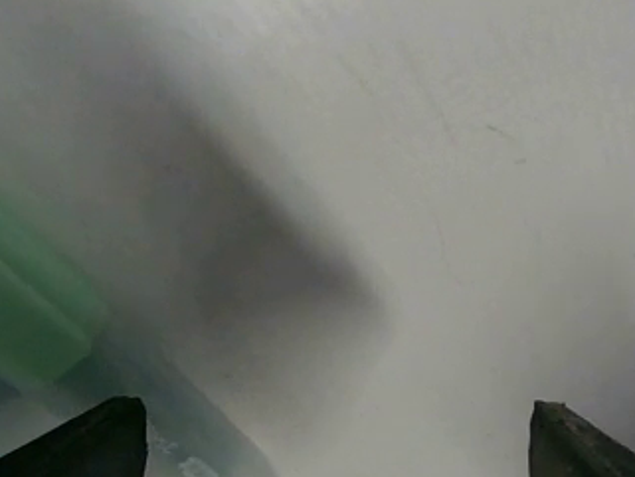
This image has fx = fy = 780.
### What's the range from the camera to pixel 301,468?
206 mm

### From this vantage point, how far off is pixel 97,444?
125 mm

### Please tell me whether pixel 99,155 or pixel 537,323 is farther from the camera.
Pixel 537,323

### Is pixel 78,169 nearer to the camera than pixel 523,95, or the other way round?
Pixel 78,169

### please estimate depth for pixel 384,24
151 mm

